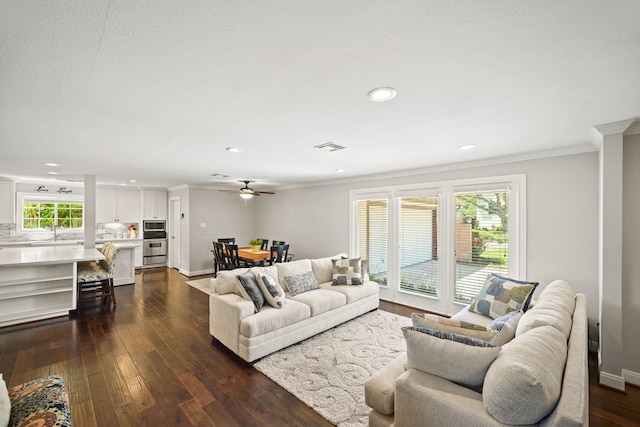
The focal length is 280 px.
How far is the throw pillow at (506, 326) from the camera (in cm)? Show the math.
Endpoints: (490, 342), (523, 313)
Actual size ≈ 29.6 cm
Apparent size = √((523 − 490)² + (342 − 313)²) = 44 px
Distance from the camera = focal length × actual size / apparent size = 280 × 29.6 / 44 = 188.4 cm
